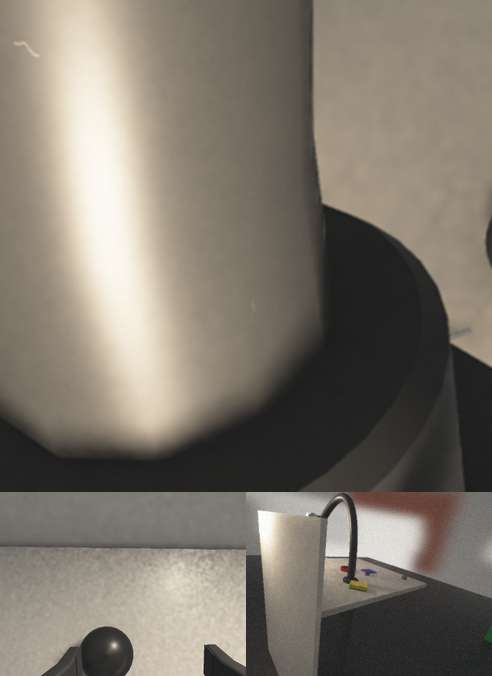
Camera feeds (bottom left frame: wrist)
The camera's distance to the point at x=188, y=607 comes out to 318 mm.
How much farther the point at x=185, y=538 is than the point at x=166, y=492 from the camera: 97 mm.
Measured from the camera, the ball at x=106, y=653 is 226 mm away.
distance from the point at x=188, y=607 to the ball at x=106, y=653 is roughly 154 mm
As the crow flies, the point at x=166, y=492 to the point at x=185, y=538 is 112 mm.
The z-distance from the camera to the point at x=84, y=535 is 307 mm.
Looking through the camera, the point at x=199, y=617 is about 314 mm away.
Out of the point at x=36, y=515 and the point at x=61, y=619, the one further from the camera is the point at x=61, y=619.
